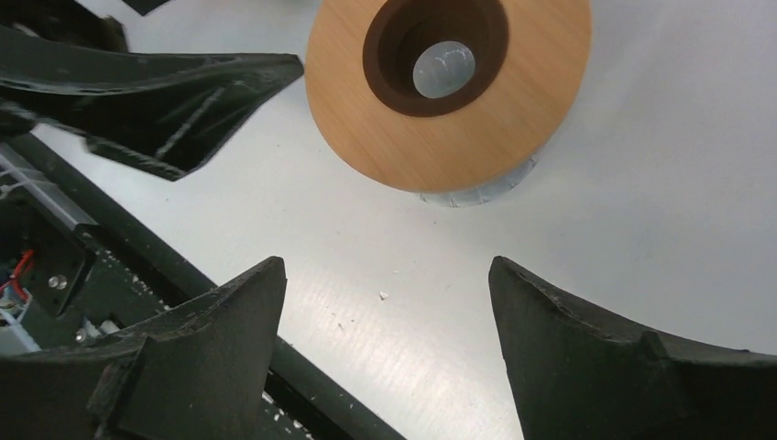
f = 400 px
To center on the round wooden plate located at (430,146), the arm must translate right.
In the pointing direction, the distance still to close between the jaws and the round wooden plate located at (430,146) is 0.04 metres.
